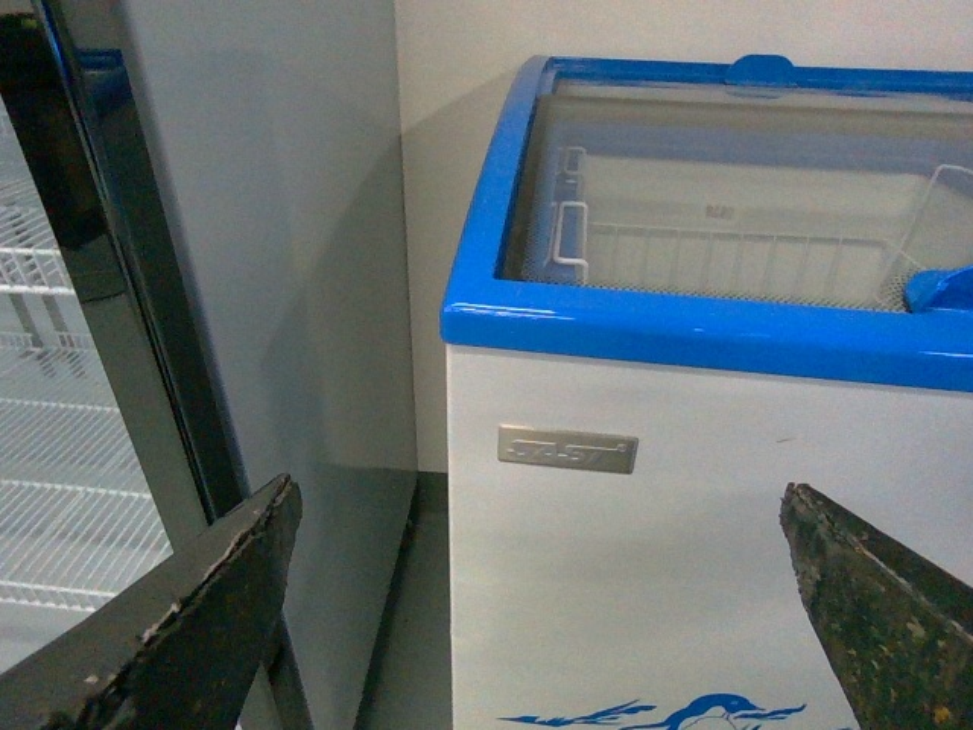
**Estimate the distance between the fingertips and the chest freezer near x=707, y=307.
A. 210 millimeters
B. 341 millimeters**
A.

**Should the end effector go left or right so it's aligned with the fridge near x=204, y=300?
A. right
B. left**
B.

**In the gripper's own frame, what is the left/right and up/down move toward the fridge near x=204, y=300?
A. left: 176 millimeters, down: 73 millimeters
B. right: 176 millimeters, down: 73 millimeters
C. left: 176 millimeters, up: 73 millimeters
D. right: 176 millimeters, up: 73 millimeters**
A.

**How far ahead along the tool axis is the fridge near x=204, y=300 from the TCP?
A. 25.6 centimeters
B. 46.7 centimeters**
A.

